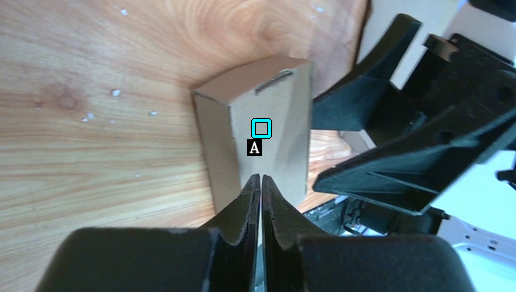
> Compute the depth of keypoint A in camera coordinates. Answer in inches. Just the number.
6.1
